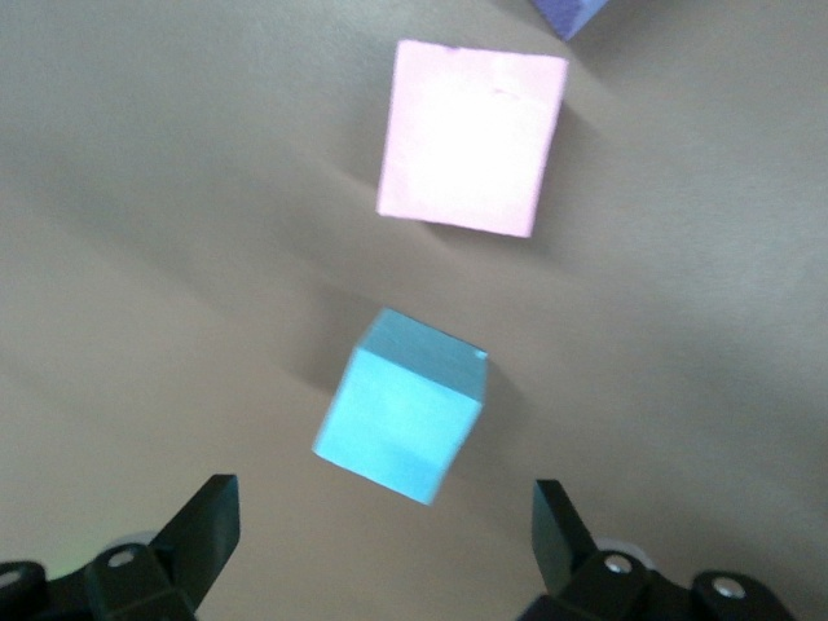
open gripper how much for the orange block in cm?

Not in this picture

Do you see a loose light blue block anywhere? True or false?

True

